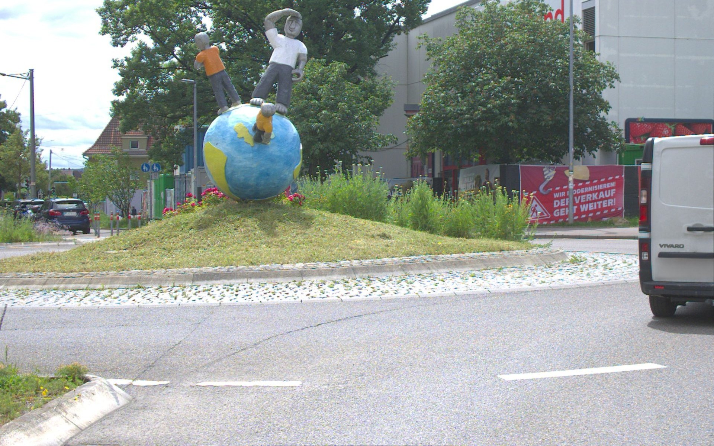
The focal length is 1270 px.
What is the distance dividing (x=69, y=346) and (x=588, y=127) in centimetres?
3256

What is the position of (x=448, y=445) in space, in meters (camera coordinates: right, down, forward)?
(0.55, 1.32, 7.42)

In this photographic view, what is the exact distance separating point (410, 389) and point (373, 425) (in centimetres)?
131

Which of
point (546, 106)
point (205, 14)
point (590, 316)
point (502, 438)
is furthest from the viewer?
point (205, 14)

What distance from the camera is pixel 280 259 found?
62.6 feet

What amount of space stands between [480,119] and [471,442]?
33.0m

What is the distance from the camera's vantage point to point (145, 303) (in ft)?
51.8

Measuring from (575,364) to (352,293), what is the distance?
6002mm

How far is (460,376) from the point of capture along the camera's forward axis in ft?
33.4

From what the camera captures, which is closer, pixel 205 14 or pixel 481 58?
pixel 481 58

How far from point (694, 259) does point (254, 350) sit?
4.39m

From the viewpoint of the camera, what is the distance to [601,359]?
1078 cm

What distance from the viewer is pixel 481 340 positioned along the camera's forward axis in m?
12.0

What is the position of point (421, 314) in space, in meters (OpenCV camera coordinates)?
(0.74, 1.06, 14.25)

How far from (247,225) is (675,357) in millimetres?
11933

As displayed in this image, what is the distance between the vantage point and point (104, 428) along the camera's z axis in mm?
8041

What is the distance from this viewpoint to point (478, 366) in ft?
34.3

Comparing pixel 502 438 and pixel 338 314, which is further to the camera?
pixel 338 314

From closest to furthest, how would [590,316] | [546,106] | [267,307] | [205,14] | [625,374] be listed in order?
[625,374] → [590,316] → [267,307] → [546,106] → [205,14]

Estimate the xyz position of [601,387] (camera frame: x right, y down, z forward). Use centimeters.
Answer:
(182, 123, 939)

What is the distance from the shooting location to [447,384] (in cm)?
963

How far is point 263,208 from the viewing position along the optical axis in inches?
904
